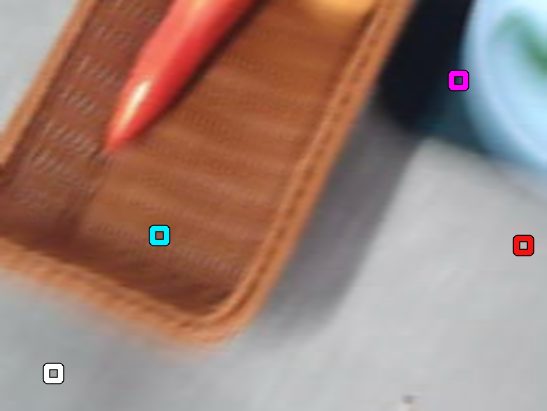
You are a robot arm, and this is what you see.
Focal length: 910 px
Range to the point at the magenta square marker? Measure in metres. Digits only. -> 0.516
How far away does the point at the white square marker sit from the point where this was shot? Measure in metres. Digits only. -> 0.543
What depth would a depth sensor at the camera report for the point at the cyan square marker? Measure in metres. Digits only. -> 0.531
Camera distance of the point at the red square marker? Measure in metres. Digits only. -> 0.466
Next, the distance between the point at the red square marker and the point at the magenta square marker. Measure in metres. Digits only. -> 0.107
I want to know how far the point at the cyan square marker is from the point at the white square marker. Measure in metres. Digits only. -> 0.102
